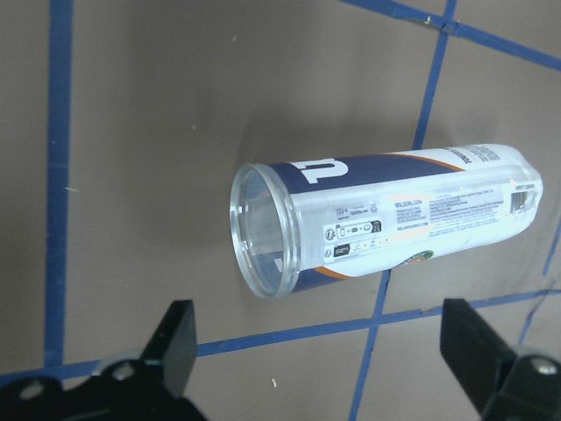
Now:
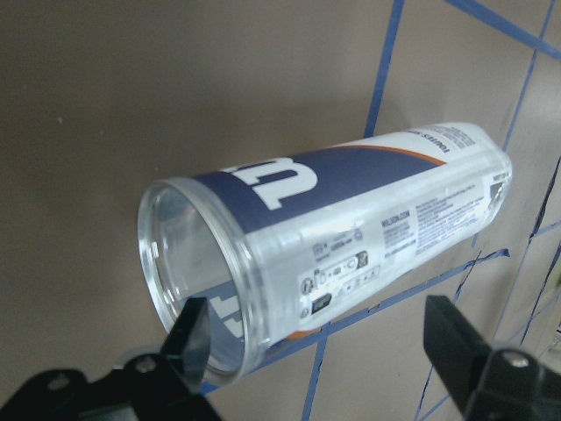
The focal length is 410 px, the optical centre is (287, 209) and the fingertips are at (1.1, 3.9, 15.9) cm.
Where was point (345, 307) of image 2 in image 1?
[366, 265]
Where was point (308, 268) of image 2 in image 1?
[331, 222]
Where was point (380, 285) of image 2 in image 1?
[396, 255]
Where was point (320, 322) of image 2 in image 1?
[342, 267]
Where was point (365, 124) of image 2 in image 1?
[412, 144]
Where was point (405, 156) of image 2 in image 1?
[426, 162]
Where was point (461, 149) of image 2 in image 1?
[483, 162]
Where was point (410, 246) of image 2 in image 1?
[422, 227]
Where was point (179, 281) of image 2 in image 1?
[252, 235]
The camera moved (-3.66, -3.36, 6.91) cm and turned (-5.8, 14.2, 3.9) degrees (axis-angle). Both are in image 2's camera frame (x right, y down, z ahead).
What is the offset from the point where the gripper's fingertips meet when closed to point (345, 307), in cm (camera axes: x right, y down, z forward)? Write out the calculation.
Same point in image 1: (366, 265)
Lens distortion: small
With the camera's turn undone = (366, 265) rotated by (5.8, -14.2, -3.9) degrees = (265, 220)
Disparity in y = 220 - 307 = -87 px
Pixels from centre = 220 - 209 = 11 px
Depth = (focal length × move down - pixels from centre × move ahead) / disparity = (410 × (-3.36) - 11 × 6.91) / (-87) = (-1377.6 - 76.01) / (-87) = -1453.61 / (-87) = 16.7 cm
Right of the camera = (x - centre x) × depth / focal length = (345 - 287) × 16.7 / 410 = 2.4 cm
Down from the camera = (y - centre y) × depth / focal length = (307 - 209) × 16.7 / 410 = 4.0 cm
From the fingertips = (right, down, depth) - fingertips = (2.4, 4.0, 16.7) - (1.1, 3.9, 15.9) = (1.3, 0.1, 0.8) cm
Between the fingers? maybe
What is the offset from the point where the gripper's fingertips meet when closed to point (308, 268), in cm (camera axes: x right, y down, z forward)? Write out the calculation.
Same point in image 1: (331, 222)
Lens distortion: small
With the camera's turn undone = (331, 222) rotated by (5.8, -14.2, -3.9) degrees = (228, 181)
Disparity in y = 181 - 268 = -87 px
Pixels from centre = 181 - 209 = -28 px
Depth = (focal length × move down - pixels from centre × move ahead) / disparity = (410 × (-3.36) - (-28) × 6.91) / (-87) = (-1377.6 - (-193.48)) / (-87) = -1184.12 / (-87) = 13.6 cm
Right of the camera = (x - centre x) × depth / focal length = (308 - 287) × 13.6 / 410 = 0.7 cm
Down from the camera = (y - centre y) × depth / focal length = (268 - 209) × 13.6 / 410 = 2.0 cm
From the fingertips = (right, down, depth) - fingertips = (0.7, 2.0, 13.6) - (1.1, 3.9, 15.9) = (-0.4, -1.9, -2.3) cm
Between the fingers? no
